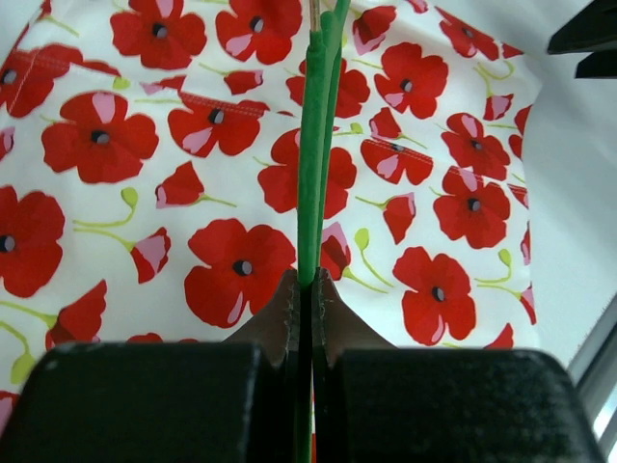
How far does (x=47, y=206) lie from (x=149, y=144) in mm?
61

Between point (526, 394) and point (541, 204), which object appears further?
point (541, 204)

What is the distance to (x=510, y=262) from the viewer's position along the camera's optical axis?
24.2 cm

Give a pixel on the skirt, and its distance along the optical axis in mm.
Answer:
(194, 193), 210 mm

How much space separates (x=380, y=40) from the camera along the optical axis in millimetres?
253

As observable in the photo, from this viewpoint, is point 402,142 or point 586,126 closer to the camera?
point 402,142

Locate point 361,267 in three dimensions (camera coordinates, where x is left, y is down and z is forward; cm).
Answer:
(-3.3, 2.0, 21.7)

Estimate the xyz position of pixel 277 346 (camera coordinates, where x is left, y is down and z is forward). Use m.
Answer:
(0.005, 0.023, 0.075)

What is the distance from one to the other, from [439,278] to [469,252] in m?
0.03

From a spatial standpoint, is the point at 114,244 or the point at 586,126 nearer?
the point at 114,244

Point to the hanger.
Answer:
(315, 174)

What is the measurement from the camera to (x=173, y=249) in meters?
0.20

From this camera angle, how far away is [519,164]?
10.70 inches

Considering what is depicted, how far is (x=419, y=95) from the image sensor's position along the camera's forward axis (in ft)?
0.88

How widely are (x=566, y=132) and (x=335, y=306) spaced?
313 millimetres

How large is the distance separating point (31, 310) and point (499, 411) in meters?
0.20

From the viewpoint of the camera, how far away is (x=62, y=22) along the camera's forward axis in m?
0.22

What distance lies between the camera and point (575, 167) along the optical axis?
0.30 metres

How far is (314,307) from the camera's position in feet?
0.33
